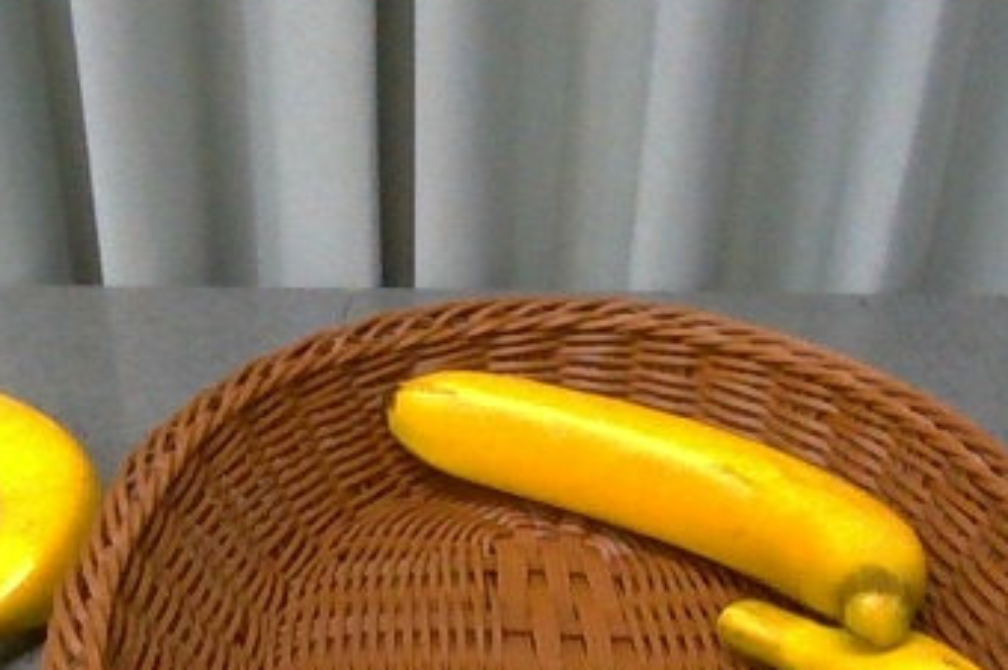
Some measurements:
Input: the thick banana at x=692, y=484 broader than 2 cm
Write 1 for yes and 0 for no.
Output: 1
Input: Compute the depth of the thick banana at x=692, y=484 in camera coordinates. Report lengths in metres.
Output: Around 0.363 m.
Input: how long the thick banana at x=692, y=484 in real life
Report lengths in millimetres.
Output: 174 mm or so.
